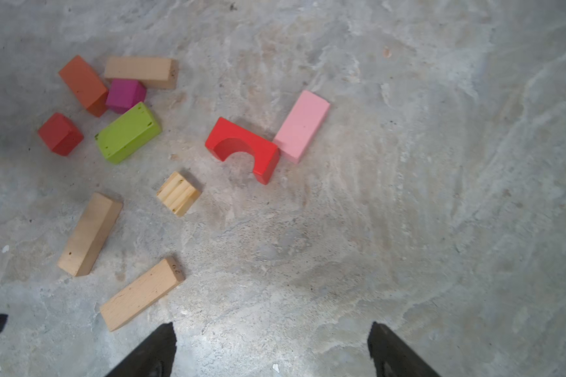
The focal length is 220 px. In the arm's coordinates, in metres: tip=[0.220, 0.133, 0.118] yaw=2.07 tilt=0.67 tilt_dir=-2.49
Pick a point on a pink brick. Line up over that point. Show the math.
Pink brick: pixel (298, 129)
Where the gripper would land: (283, 293)
Error right in the picture ≈ 0.018 m
Error up in the picture ≈ 0.141 m
Picture right, in the arm's axes = (cos(yaw), sin(yaw)) = (cos(2.07), sin(2.07)) = (-0.479, 0.878)
Picture up, in the arm's axes = (-sin(yaw), cos(yaw)) = (-0.878, -0.479)
Move = error right · picture right + error up · picture up = 0.018 · (-0.479, 0.878) + 0.141 · (-0.878, -0.479) = (-0.132, -0.052) m
Goal = tip + move = (0.220, 0.133) + (-0.132, -0.052) = (0.088, 0.081) m
Length of the move = √((-0.132)² + (-0.052)²) = 0.142 m
Already lined up (within 0.02 m)? 0.142 ≥ 0.02, so no
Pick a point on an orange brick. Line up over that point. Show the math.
Orange brick: pixel (78, 74)
Where the gripper would land: (283, 293)
Error right in the picture ≈ -0.218 m
Error up in the picture ≈ 0.216 m
Picture right, in the arm's axes = (cos(yaw), sin(yaw)) = (cos(2.07), sin(2.07)) = (-0.479, 0.878)
Picture up, in the arm's axes = (-sin(yaw), cos(yaw)) = (-0.878, -0.479)
Move = error right · picture right + error up · picture up = -0.218 · (-0.479, 0.878) + 0.216 · (-0.878, -0.479) = (-0.085, -0.295) m
Goal = tip + move = (0.220, 0.133) + (-0.085, -0.295) = (0.135, -0.162) m
Length of the move = √((-0.085)² + (-0.295)²) = 0.307 m
Already lined up (within 0.02 m)? 0.307 ≥ 0.02, so no
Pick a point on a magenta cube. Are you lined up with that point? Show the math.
Magenta cube: pixel (128, 93)
Where the gripper would land: (283, 293)
Error right in the picture ≈ -0.158 m
Error up in the picture ≈ 0.190 m
Picture right, in the arm's axes = (cos(yaw), sin(yaw)) = (cos(2.07), sin(2.07)) = (-0.479, 0.878)
Picture up, in the arm's axes = (-sin(yaw), cos(yaw)) = (-0.878, -0.479)
Move = error right · picture right + error up · picture up = -0.158 · (-0.479, 0.878) + 0.190 · (-0.878, -0.479) = (-0.091, -0.230) m
Goal = tip + move = (0.220, 0.133) + (-0.091, -0.230) = (0.129, -0.097) m
Length of the move = √((-0.091)² + (-0.230)²) = 0.247 m
Lined up (within 0.02 m)? 0.247 ≥ 0.02, so no
